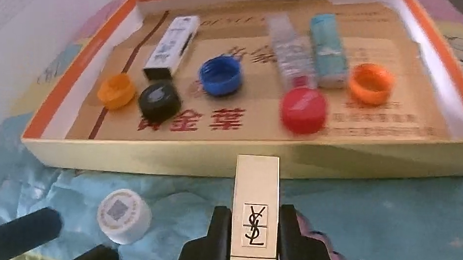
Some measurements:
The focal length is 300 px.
- If a flashlight at the blue cap at (220, 76) were aimed straight at the red cap at (304, 108), which way across the photo would its beam point, left or right?
[1] right
[2] left
- [1]
- If air were blown at the red cap at (304, 108) from the outside inward toward the photo's middle, which way would the red cap at (304, 108) be pushed, left or right?
[1] right
[2] left
- [2]
